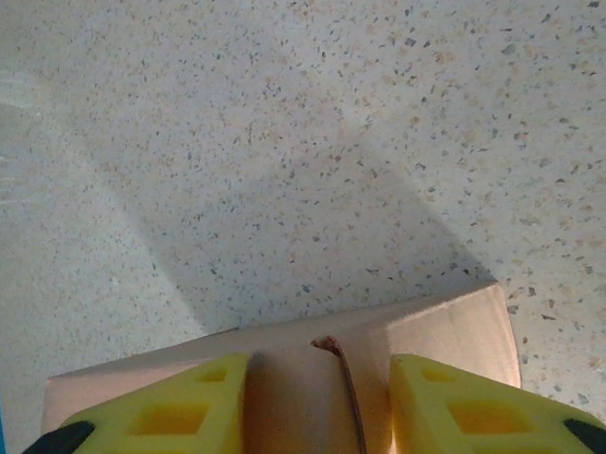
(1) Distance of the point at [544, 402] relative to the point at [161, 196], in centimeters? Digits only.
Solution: 26.8
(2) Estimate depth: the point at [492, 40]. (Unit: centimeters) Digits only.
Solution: 15.3
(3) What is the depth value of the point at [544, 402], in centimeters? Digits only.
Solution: 6.7
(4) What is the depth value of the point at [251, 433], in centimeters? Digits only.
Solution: 8.5
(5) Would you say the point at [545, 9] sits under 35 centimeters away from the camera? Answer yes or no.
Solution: Yes
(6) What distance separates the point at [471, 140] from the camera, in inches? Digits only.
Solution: 6.3
